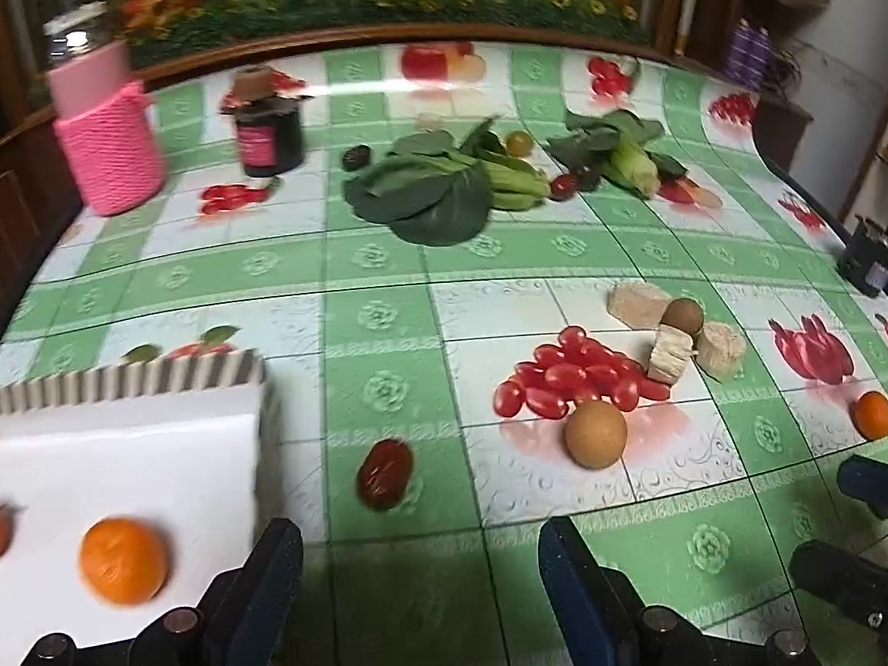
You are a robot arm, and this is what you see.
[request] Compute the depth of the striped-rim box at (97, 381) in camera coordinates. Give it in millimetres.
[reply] Approx. 174 mm
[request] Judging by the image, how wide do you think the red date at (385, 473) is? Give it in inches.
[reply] Approx. 0.8 in
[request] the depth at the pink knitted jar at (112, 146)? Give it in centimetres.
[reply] Approx. 27.1 cm
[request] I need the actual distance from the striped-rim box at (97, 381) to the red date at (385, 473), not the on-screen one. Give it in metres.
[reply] Approx. 0.134 m
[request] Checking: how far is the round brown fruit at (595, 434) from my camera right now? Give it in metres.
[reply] Approx. 0.177 m
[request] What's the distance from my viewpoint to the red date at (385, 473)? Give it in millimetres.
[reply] Approx. 176 mm
